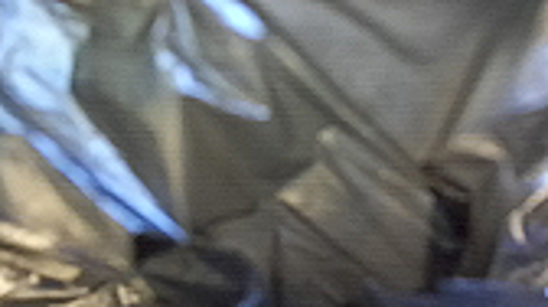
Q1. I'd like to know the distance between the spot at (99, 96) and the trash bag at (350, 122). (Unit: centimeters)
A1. 11.7 centimeters

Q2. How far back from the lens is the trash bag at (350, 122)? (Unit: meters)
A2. 0.152 meters

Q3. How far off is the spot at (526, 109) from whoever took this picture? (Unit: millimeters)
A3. 126 millimeters

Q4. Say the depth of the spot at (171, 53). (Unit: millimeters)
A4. 166 millimeters

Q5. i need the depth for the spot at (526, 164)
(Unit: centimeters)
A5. 12.2 centimeters

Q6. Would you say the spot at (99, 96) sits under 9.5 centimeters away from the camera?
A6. no

